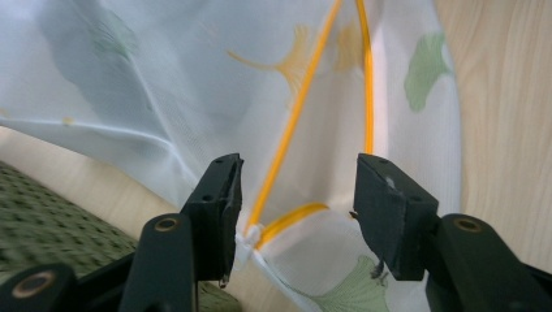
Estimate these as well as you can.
dist the spot at (444,50) to the spot at (388,219)? I need it in inches.
About 7.5 inches.
Please tell me the depth of the spot at (444,50) as seen from the camera. I need it in inches.
About 8.3 inches from the camera.
Kindly provide the distance between the spot at (542,147) and the spot at (386,37). I need it in inches.
Just about 5.1 inches.
What's the range from the camera to the spot at (497,47)? I need it in inches.
Somewhere near 8.0 inches.
Find the distance between the spot at (50,191) and the camera. I need it in inches.
Somewhere near 10.3 inches.
Could you check if the spot at (111,280) is closer to the camera than 1 inch?
No
camera to the spot at (542,147) distance pls
I need it in inches.
6.7 inches.
Q: distance between the spot at (111,280) and the spot at (50,191)? I need it in inches.
My estimate is 10.4 inches.
